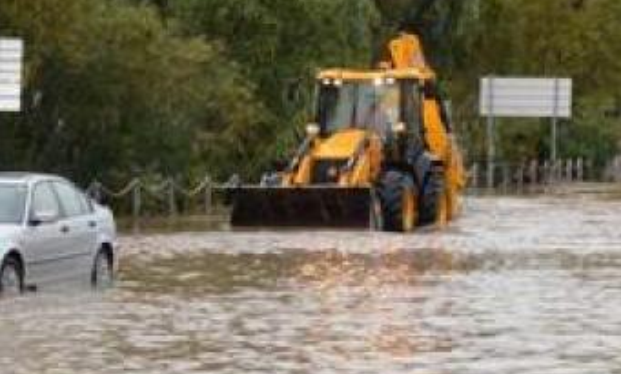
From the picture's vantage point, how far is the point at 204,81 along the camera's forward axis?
44.0m

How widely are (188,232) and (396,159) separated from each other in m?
4.37

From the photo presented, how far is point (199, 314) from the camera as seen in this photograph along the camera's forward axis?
1968cm

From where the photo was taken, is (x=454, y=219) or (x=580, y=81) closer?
(x=454, y=219)

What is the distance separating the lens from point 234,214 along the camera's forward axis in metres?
35.6

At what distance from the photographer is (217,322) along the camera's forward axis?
1889cm

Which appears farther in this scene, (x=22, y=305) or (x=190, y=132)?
(x=190, y=132)

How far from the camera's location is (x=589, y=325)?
722 inches

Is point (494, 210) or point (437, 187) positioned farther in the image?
point (494, 210)

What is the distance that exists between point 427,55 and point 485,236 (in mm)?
28201

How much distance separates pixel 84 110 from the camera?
4019 centimetres

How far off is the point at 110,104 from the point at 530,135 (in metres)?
34.0

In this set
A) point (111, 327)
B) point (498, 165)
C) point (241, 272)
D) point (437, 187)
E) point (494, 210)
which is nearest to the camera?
point (111, 327)

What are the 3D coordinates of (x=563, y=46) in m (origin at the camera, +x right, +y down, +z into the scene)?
(9.65, -5.35, 73.83)

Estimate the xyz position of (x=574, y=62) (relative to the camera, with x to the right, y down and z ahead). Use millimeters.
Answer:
(10169, -4768, 74575)

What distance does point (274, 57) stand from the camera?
50701 millimetres

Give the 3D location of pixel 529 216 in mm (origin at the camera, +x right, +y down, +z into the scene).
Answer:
(4802, 642, 42651)

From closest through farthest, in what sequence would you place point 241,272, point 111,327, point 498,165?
point 111,327 < point 241,272 < point 498,165

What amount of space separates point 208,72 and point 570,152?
30.9 metres

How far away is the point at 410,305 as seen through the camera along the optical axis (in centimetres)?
2033

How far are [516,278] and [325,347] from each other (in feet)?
27.1

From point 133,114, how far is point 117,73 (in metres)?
1.57

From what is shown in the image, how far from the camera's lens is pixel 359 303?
2045 cm
